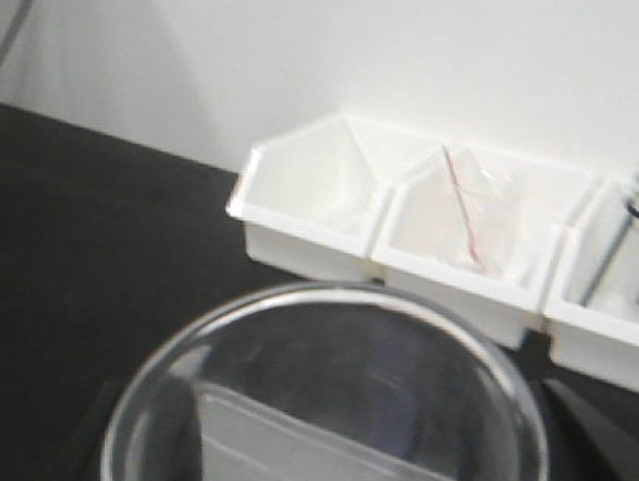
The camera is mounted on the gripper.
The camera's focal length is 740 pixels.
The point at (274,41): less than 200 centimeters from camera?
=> yes
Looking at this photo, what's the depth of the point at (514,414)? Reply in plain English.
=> The camera is 10.3 centimeters from the point at (514,414).
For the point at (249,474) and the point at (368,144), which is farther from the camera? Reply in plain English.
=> The point at (368,144) is further.
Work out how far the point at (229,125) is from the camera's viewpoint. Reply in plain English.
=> Approximately 97.7 centimeters.
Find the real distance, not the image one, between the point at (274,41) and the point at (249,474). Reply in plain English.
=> 83.9 centimeters
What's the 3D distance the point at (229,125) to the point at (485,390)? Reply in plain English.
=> That's roughly 89.8 centimeters.
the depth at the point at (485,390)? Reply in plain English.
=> Its depth is about 10.8 centimeters.
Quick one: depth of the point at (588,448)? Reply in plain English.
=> That's 9.4 centimeters.
